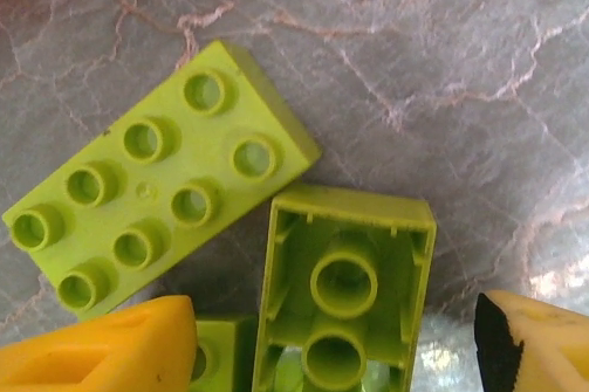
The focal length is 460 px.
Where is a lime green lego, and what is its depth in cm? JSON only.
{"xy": [213, 142], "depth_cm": 9.3}
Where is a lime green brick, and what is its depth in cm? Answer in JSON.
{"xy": [224, 366], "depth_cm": 10.2}
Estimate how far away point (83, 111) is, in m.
0.116
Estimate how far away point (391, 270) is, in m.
0.103
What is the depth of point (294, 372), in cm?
10.7
